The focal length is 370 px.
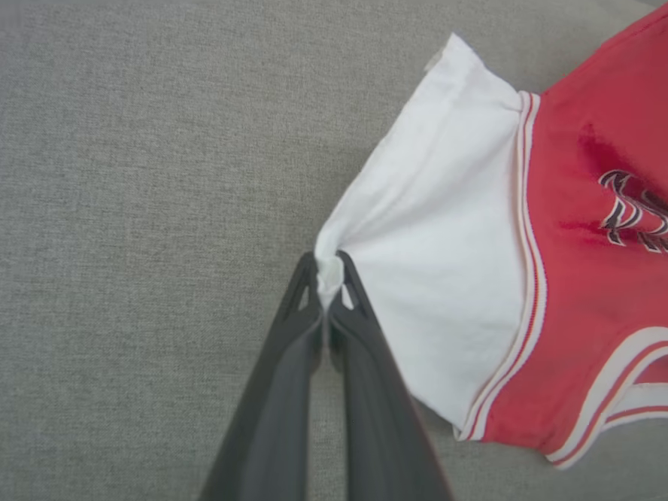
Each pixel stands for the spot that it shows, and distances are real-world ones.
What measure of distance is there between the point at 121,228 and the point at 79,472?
0.107 m

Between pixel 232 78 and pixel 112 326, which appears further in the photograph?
pixel 232 78

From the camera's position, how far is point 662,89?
25.1cm

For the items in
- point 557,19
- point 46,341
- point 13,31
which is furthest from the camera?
point 557,19

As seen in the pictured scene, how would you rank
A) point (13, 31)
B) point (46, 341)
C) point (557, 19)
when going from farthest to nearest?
point (557, 19)
point (13, 31)
point (46, 341)

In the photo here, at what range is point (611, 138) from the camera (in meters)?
0.233

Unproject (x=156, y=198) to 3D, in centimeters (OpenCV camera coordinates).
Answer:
(-8.8, -2.6, 17.6)

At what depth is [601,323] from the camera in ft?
0.748

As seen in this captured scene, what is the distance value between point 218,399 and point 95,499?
2.48 inches

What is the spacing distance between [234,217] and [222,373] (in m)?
0.076

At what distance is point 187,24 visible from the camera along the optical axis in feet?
0.679

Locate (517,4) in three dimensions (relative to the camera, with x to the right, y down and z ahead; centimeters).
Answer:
(15.7, -20.9, 30.9)

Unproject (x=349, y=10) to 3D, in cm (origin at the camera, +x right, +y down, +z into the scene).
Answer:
(1.1, -16.6, 24.6)

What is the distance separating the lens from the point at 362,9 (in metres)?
0.250

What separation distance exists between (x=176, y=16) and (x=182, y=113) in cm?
6.9

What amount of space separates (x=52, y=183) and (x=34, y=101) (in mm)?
48

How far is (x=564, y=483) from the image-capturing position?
0.218 m

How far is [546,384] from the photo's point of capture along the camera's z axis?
0.688 ft

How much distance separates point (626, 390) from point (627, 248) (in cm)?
8.9

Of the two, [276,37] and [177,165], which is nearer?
[177,165]

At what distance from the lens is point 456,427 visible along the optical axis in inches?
7.57

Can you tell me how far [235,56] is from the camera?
209mm
